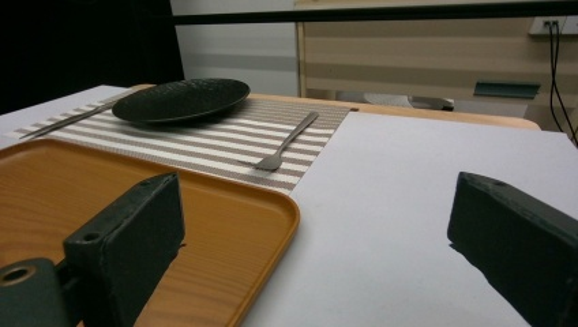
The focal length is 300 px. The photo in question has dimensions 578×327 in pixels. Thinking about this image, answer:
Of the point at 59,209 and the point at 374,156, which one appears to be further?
the point at 374,156

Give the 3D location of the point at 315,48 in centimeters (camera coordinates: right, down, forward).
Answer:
(13.4, -56.1, 144.6)

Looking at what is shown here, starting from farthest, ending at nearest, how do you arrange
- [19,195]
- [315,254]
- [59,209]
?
[19,195] > [59,209] > [315,254]

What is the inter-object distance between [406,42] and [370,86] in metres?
0.25

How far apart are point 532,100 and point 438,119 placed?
1.08 meters

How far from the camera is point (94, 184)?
28.7cm

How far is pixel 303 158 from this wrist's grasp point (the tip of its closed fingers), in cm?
20.6

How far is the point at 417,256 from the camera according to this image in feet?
0.64

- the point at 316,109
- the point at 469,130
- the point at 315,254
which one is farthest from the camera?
the point at 316,109

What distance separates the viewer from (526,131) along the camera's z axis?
344 millimetres

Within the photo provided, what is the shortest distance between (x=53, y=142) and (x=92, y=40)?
41.38 inches

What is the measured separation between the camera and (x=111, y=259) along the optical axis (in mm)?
60

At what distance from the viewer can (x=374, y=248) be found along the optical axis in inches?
8.04

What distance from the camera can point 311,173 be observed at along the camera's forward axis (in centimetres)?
29.1

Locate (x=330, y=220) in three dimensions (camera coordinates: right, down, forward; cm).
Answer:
(3.3, 4.4, 23.1)

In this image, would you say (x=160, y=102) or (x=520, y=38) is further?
(x=520, y=38)

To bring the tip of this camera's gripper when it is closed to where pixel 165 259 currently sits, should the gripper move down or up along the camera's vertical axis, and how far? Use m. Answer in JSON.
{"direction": "down", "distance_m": 0.021}

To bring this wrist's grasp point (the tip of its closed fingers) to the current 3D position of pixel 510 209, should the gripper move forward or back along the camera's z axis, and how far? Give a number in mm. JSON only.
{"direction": "back", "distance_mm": 40}

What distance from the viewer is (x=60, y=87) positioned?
1111 millimetres

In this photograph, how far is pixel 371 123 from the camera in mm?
388

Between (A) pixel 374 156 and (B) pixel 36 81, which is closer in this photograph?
(A) pixel 374 156

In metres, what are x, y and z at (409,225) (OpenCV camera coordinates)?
(0.091, 0.047, 0.222)

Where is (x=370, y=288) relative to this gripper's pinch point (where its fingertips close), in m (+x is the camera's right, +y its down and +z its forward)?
(0.040, 0.069, 0.065)

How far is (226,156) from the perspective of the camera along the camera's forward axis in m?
0.33

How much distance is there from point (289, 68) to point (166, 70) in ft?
2.03

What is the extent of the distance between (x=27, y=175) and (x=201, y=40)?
1529 mm

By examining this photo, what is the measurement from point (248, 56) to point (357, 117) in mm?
1323
